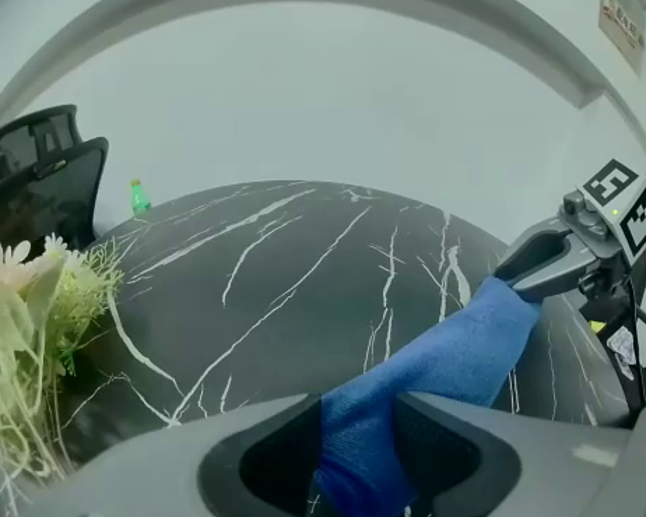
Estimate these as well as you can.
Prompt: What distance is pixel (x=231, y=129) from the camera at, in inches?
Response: 30.3 in

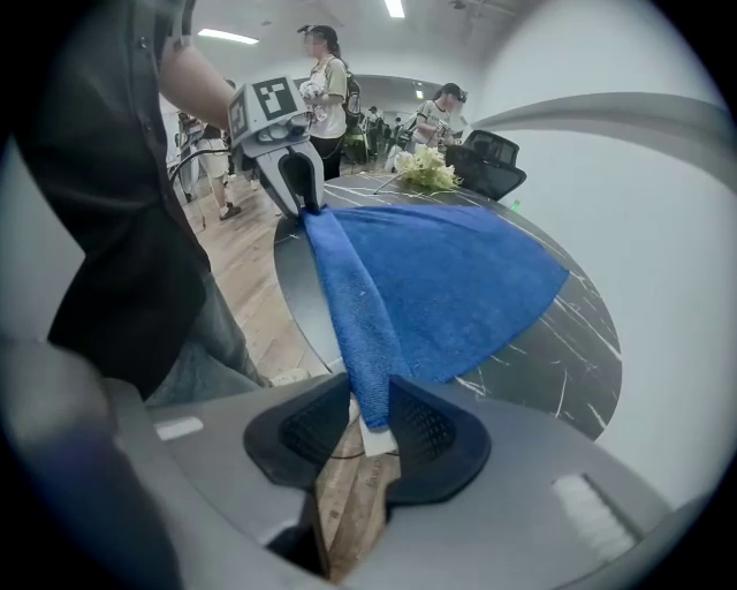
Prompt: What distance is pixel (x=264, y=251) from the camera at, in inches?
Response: 50.0 in

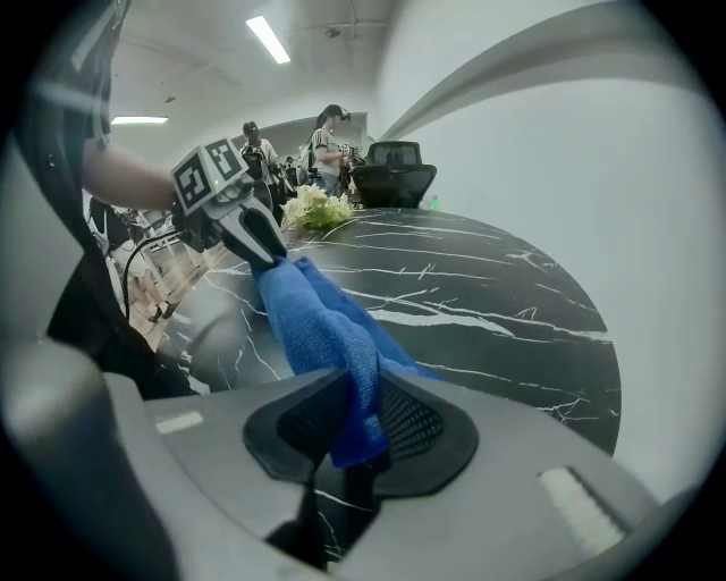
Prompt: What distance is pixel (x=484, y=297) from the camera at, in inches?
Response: 7.9 in

